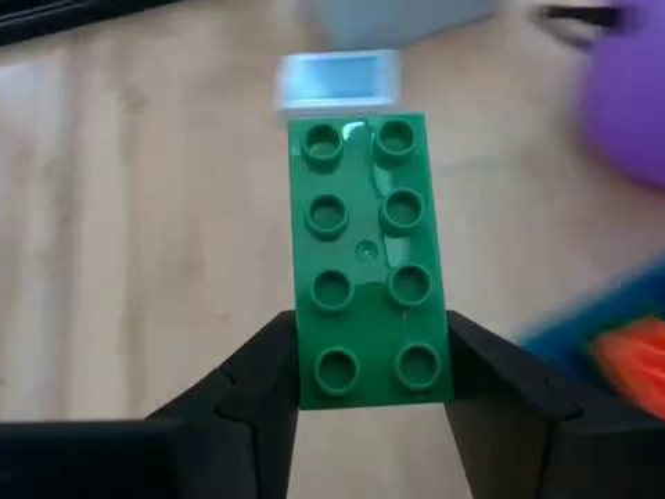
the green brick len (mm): 65
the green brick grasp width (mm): 32
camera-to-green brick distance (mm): 94
